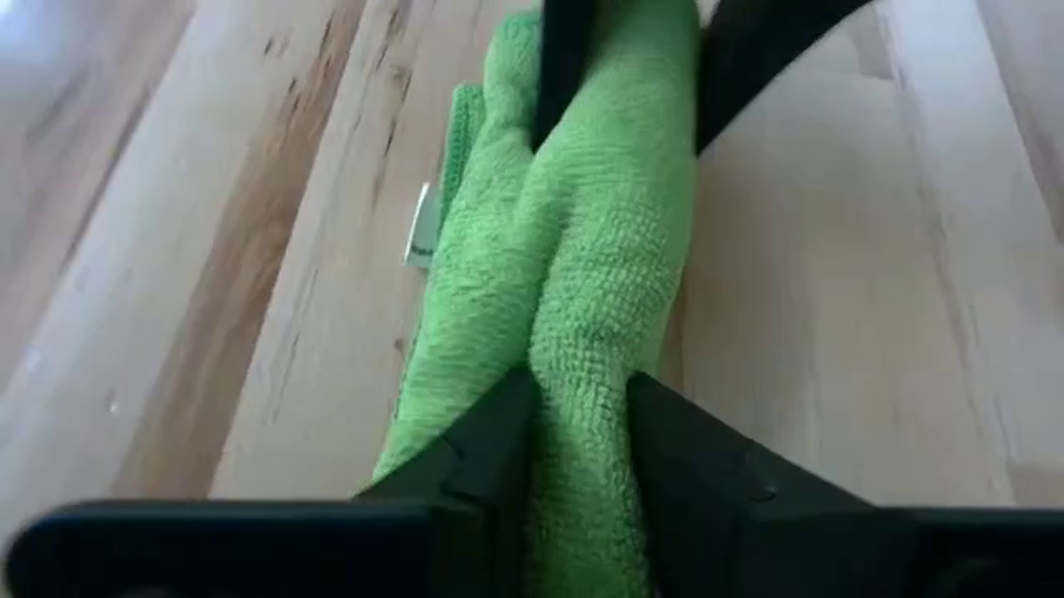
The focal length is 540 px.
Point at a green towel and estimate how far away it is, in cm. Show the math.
Location: (562, 235)
Edge pixels: (429, 276), (670, 304)
Span in pixels = sqrt((670 - 429)**2 + (304 - 276)**2) = 243 px
Physical span ~ 5.2 cm
Depth = focal length * physical span / span in pixels = 540 * 5.2 / 243 = 11.6 cm
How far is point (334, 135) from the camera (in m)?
0.14
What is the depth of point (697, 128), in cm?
13.1
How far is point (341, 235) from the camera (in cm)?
12.6
